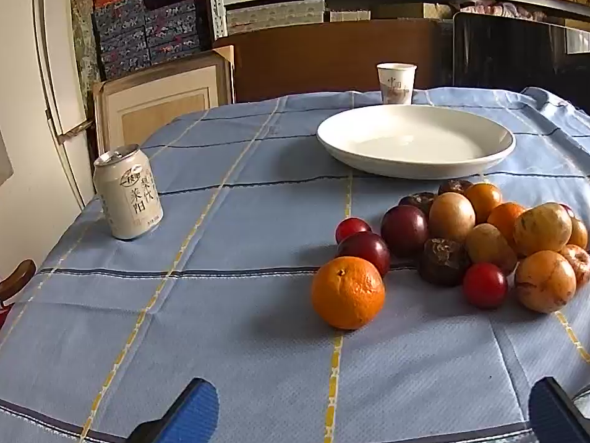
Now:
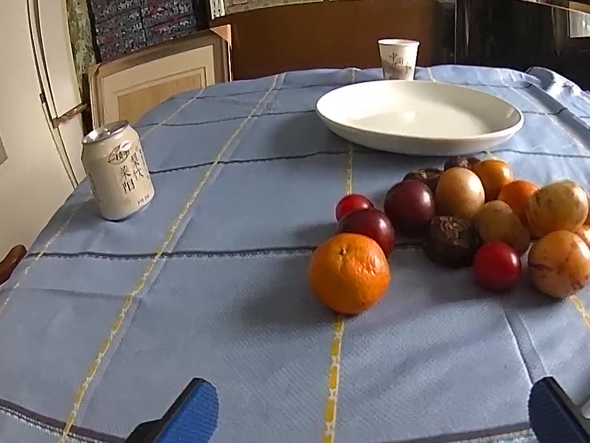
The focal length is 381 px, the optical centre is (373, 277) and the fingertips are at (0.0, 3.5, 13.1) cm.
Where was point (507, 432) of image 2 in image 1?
[490, 434]
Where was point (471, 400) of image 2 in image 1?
[457, 408]
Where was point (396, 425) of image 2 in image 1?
[389, 429]
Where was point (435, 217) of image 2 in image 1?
[428, 240]
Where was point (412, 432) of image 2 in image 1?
[403, 435]
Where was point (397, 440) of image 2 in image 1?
[390, 442]
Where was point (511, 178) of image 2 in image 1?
[501, 201]
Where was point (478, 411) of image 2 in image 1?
[464, 417]
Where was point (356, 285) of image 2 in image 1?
[354, 304]
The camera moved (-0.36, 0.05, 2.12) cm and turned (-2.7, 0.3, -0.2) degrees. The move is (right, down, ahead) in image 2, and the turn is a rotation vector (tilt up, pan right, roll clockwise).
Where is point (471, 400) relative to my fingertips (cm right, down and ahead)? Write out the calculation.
Match in image 1: (457, 408)
Lens distortion: small
Corrected for the turn = (457, 408) rotated by (2.7, -0.3, 0.2) degrees = (453, 388)
Shift in x = 453 - 471 = -18 px
Pixels from centre = 453 - 373 = 80 px
Depth = (focal length * move right - pixels from centre * move ahead) / shift = (381 * (-0.36) - 80 * 2.12) / (-18) = (-137.16 - 169.6) / (-18) = -306.76 / (-18) = 17.0 cm
Right of the camera: about 4.7 cm
Down from the camera: about 5.9 cm
From the fingertips = (right, down, depth) - fingertips = (4.7, 5.9, 17.0) - (0.0, 3.5, 13.1) = (4.7, 2.4, 3.9) cm
If I closed now, would that point be between the fingertips? no
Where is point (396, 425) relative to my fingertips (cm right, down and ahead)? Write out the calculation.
Match in image 1: (389, 429)
Lens distortion: small
Corrected for the turn = (389, 429) rotated by (2.7, -0.3, 0.2) degrees = (386, 409)
Shift in y = 409 - 425 = -16 px
Pixels from centre = 409 - 277 = 132 px
Depth = (focal length * move down - pixels from centre * move ahead) / shift = (381 * 0.05 - 132 * 2.12) / (-16) = (19.05 - 279.84) / (-16) = -260.79 / (-16) = 16.3 cm
Right of the camera: about 1.1 cm
Down from the camera: about 6.7 cm
From the fingertips = (right, down, depth) - fingertips = (1.1, 6.7, 16.3) - (0.0, 3.5, 13.1) = (1.1, 3.2, 3.2) cm
If I closed now, would that point be between the fingertips? no
